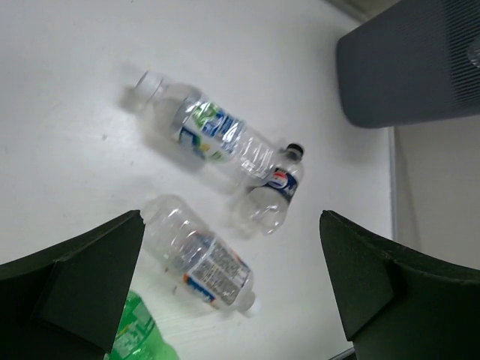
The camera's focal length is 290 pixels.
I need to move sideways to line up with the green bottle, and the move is 95 mm to the left.
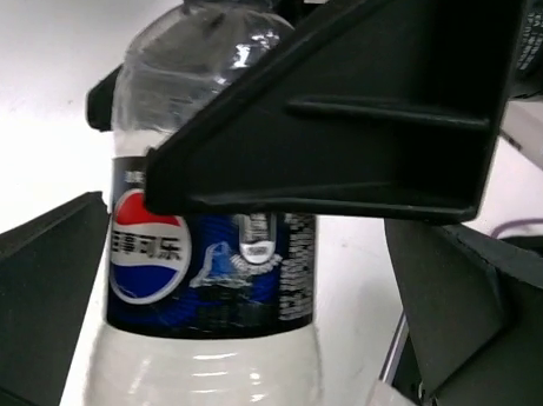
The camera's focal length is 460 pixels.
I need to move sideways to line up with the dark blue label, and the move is 9 mm to the left.
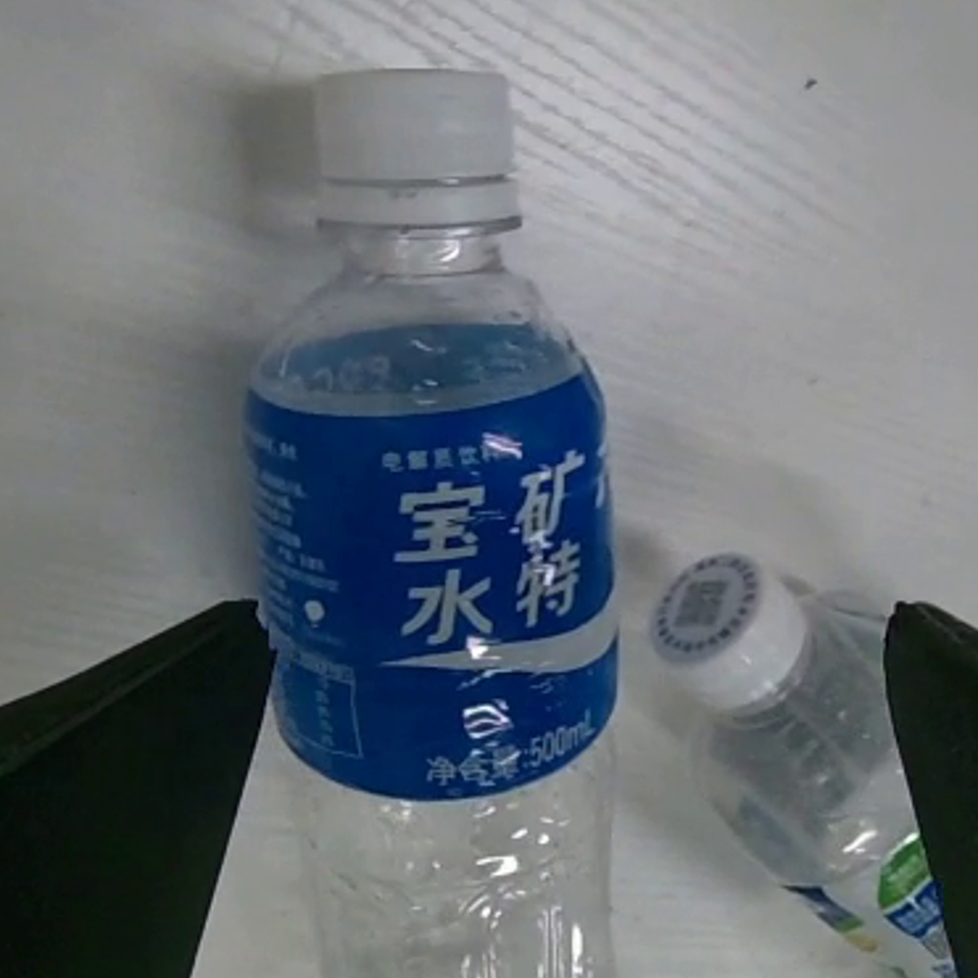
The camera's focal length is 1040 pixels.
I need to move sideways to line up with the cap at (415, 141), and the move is 23 mm to the left.
